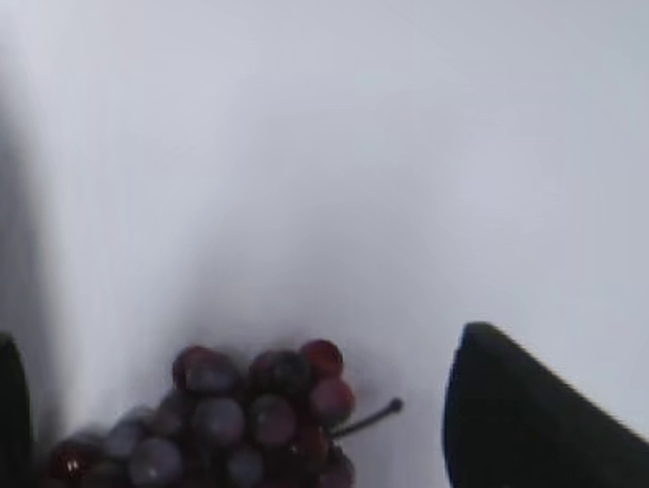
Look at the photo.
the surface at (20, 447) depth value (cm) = 11.3
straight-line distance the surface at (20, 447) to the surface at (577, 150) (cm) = 29.2
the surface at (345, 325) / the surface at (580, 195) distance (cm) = 11.6
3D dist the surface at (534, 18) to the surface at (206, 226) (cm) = 16.2
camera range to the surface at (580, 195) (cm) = 35.6
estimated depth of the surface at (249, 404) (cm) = 29.7
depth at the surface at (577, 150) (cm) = 35.4
